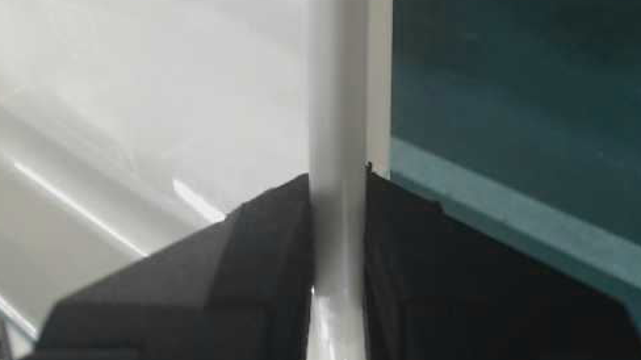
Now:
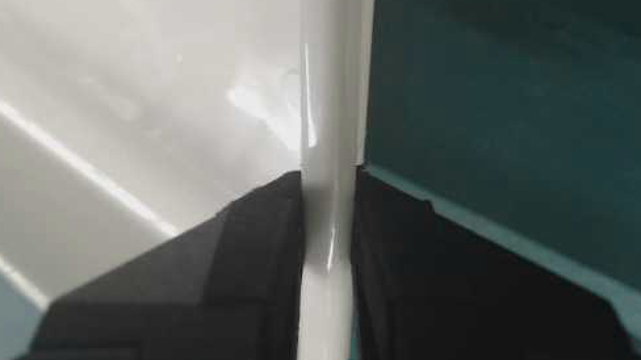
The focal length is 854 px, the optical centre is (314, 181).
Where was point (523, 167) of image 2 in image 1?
out of view
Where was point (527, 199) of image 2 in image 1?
out of view
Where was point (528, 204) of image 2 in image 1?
out of view
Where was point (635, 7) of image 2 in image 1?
out of view
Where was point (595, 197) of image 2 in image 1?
out of view
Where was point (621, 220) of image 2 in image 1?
out of view
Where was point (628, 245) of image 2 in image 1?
out of view
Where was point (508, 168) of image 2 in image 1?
out of view
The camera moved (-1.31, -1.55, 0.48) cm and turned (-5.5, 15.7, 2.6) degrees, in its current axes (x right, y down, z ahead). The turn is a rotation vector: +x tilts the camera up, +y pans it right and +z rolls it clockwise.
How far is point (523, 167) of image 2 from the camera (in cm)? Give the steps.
In image 1: out of view, so can't triangulate
Depth ≈ 20.6 cm
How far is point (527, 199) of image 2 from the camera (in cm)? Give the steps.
In image 1: out of view, so can't triangulate
Depth ≈ 20.9 cm
